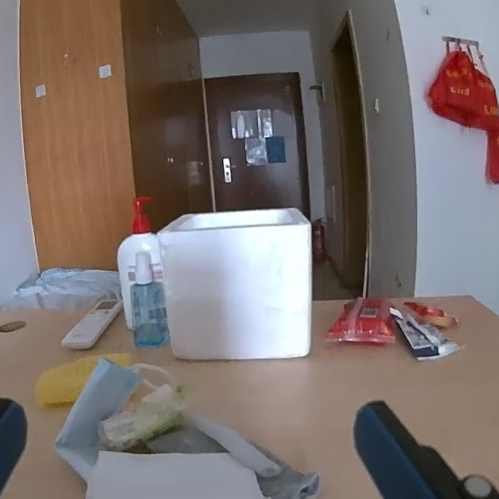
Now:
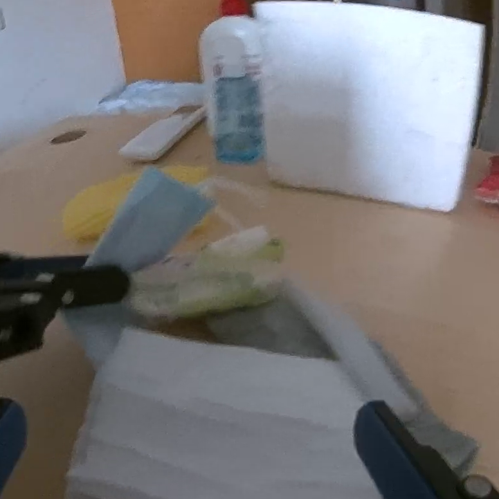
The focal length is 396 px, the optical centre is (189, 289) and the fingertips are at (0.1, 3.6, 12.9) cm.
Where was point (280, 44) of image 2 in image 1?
[175, 263]
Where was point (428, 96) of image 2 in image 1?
[277, 284]
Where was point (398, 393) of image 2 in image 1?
[268, 463]
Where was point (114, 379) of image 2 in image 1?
[98, 475]
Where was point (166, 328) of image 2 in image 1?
[126, 449]
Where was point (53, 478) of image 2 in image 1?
out of view
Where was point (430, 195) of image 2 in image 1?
[287, 349]
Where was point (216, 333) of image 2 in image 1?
[153, 449]
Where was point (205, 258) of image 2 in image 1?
[141, 406]
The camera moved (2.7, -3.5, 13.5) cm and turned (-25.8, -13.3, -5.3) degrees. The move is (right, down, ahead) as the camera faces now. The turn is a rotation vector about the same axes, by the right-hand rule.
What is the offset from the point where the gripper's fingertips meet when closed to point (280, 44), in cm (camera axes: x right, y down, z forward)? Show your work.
In image 1: (175, 263)
Lens distortion: too large to triangulate
Depth by eye ≈ 24.6 cm
Right of the camera ≈ 6.7 cm
Down from the camera ≈ -18.1 cm
Offset = (right, down, depth) - fingertips = (6.7, -18.1, 24.6) - (0.1, 3.6, 12.9) = (6.6, -21.7, 11.7) cm
Between the fingers? no
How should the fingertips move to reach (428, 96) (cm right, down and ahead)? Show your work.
In image 1: (277, 284)
Lens distortion: too large to triangulate
Depth by eye ≈ 22.1 cm
Right of the camera ≈ 17.2 cm
Down from the camera ≈ -13.9 cm
Offset = (right, down, depth) - fingertips = (17.2, -13.9, 22.1) - (0.1, 3.6, 12.9) = (17.1, -17.5, 9.2) cm
Between the fingers? no
